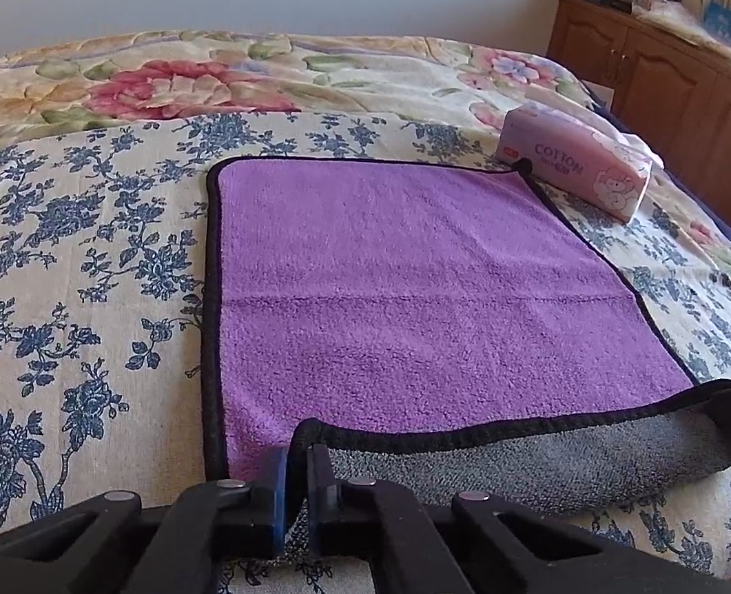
Which is nearer to us in this shot, point (684, 261) or point (271, 190)?
a. point (271, 190) b. point (684, 261)
-> a
Which is closer: point (420, 126), point (18, 46)?
a. point (420, 126) b. point (18, 46)
-> a
Give me the range from the camera to point (675, 32).
a. 0.602 m b. 0.155 m c. 1.185 m d. 0.306 m
-> c
depth from camera for point (336, 154)
a. 0.693 m b. 0.453 m
-> b
